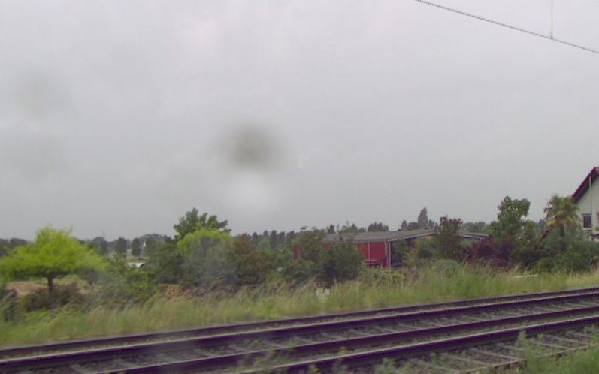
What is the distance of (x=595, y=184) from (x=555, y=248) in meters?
8.73

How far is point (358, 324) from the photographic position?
13605mm

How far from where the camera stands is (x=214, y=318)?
13.7 meters

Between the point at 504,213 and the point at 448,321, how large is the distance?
37852mm

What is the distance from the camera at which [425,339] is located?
11301 millimetres

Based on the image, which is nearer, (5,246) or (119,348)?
(119,348)

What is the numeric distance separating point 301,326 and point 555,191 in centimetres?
3748

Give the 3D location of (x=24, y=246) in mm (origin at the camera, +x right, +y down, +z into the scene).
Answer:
(-8709, 1837, 23376)

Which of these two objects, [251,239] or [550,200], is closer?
[251,239]

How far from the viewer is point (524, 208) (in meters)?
50.1

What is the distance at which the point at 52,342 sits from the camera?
38.4 ft

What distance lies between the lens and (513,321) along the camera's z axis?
46.4ft

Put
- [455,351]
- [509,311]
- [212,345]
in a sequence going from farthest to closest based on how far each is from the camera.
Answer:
[509,311] → [212,345] → [455,351]

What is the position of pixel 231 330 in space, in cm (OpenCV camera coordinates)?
(-118, 242, 1284)

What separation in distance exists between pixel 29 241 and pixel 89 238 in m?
3.84

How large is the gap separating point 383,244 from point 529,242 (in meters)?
23.2

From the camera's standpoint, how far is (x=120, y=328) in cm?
1244

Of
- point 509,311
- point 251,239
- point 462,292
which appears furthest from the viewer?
point 251,239

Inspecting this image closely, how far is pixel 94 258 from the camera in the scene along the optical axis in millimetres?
22752

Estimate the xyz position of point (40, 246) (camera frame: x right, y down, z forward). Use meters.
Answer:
(-7.92, 1.77, 22.64)

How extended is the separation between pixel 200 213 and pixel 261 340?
99.7 feet

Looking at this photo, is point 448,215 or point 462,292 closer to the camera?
point 462,292

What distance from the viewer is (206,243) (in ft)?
123
